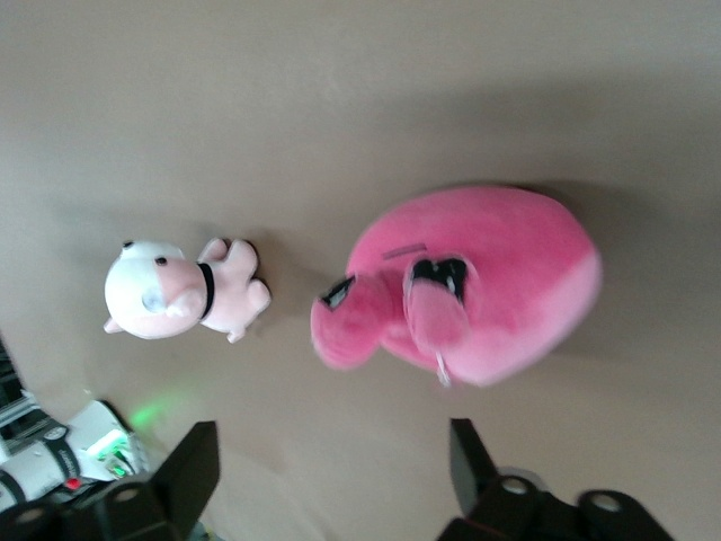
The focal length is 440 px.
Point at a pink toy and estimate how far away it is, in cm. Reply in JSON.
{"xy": [469, 281], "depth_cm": 23.4}
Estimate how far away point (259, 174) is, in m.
0.512
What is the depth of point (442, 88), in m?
0.360
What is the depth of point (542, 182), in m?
0.345
